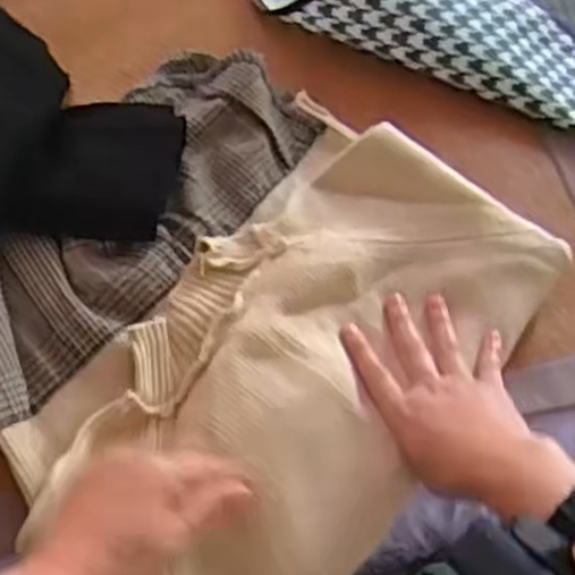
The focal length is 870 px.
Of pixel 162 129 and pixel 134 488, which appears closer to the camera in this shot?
pixel 134 488

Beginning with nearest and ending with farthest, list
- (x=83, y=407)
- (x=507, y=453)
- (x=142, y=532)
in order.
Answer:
(x=142, y=532) < (x=507, y=453) < (x=83, y=407)

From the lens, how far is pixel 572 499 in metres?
0.492

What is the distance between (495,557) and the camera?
1.569ft

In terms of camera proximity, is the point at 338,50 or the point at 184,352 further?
the point at 338,50

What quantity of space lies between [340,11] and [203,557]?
1.520 ft

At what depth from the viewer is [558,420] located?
26.17 inches

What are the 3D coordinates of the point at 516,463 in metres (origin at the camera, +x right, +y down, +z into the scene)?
(0.133, 0.103, 0.525)

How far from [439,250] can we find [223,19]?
0.299m

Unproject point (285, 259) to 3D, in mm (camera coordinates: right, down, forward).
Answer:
(-2, -21, 650)

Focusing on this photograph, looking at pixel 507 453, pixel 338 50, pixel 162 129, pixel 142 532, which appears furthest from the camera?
pixel 338 50

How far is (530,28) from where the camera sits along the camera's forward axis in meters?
0.799

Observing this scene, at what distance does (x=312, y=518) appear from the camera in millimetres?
594

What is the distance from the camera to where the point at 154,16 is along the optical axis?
0.792 m

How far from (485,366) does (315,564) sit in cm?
18.4

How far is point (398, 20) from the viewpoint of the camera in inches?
29.53

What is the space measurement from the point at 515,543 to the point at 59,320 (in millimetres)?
340

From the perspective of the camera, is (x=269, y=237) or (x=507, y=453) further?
(x=269, y=237)

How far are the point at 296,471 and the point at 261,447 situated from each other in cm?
3.0

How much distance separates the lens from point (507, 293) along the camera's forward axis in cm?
66.9

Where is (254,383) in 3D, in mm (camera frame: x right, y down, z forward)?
(-23, 67, 600)

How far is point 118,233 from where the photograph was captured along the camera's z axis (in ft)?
2.193
